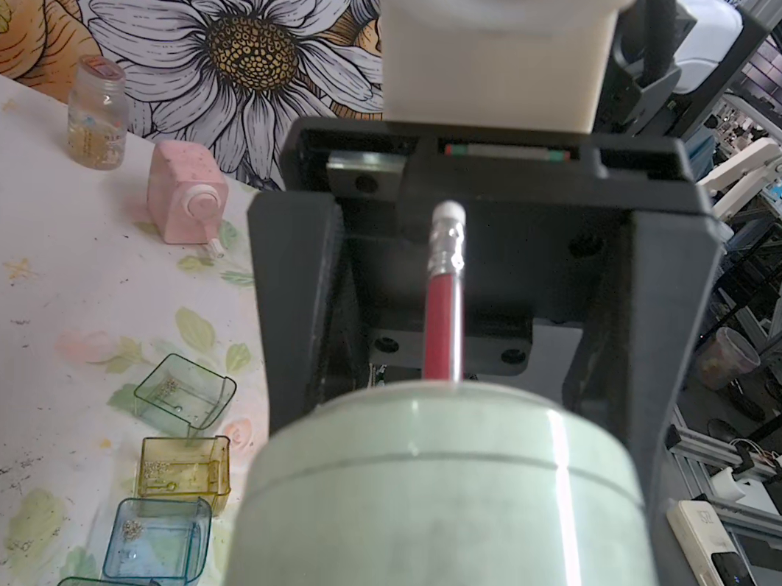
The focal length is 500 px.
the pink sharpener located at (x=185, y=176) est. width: 8.2 centimeters.
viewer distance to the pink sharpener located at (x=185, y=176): 47.9 centimeters.
